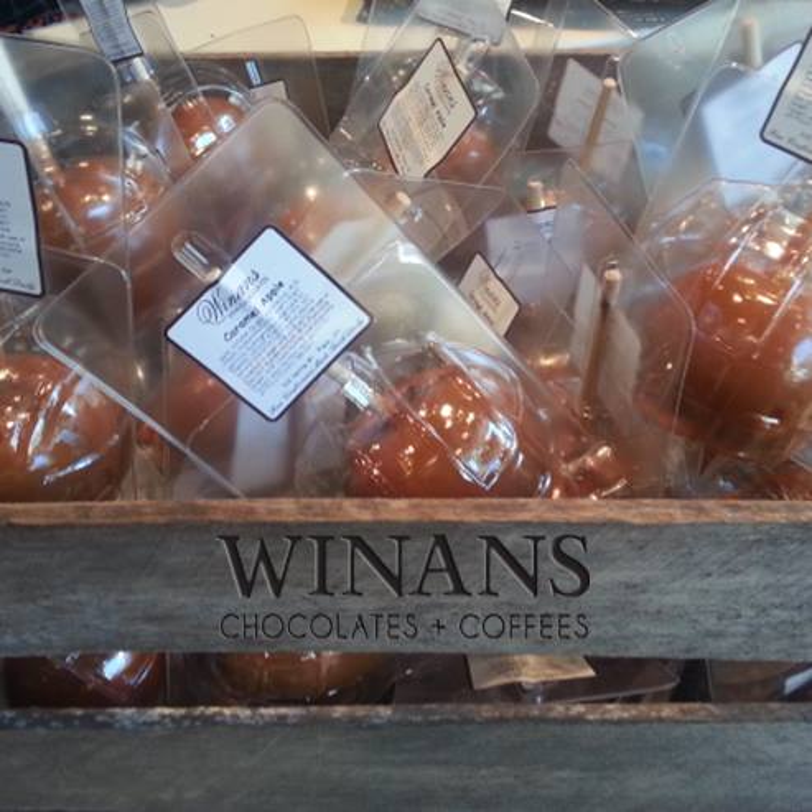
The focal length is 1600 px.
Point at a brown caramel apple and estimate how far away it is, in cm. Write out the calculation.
Pixel: (447, 442)
Endpoints: (350, 440), (541, 442)
Span in pixels = √((541 − 350)² + (442 − 440)²) = 191 px
Actual span ≈ 7.9 cm
Depth = focal length × actual span / span in pixels = 1600 × 7.9 / 191 = 66.2 cm
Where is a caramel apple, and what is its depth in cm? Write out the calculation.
Pixel: (294, 676)
Endpoints: (211, 677), (381, 672)
Span in pixels = √((381 − 211)² + (677 − 672)²) = 170 px
Actual span ≈ 7.6 cm
Depth = focal length × actual span / span in pixels = 1600 × 7.6 / 170 = 71.5 cm
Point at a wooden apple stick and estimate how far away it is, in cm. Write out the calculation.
Pixel: (600, 338)
Endpoints: (585, 417), (615, 261)
Span in pixels = √((615 − 585)² + (417 − 261)²) = 159 px
Actual span ≈ 7.2 cm
Depth = focal length × actual span / span in pixels = 1600 × 7.2 / 159 = 72.5 cm
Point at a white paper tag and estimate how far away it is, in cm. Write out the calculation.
Pixel: (270, 325)
Endpoints: (195, 359), (343, 290)
Span in pixels = √((343 − 195)² + (359 − 290)²) = 163 px
Actual span ≈ 6.5 cm
Depth = focal length × actual span / span in pixels = 1600 × 6.5 / 163 = 63.8 cm
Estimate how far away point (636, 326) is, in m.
0.69
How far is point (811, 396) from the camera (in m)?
0.66
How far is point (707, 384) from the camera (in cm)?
67.7
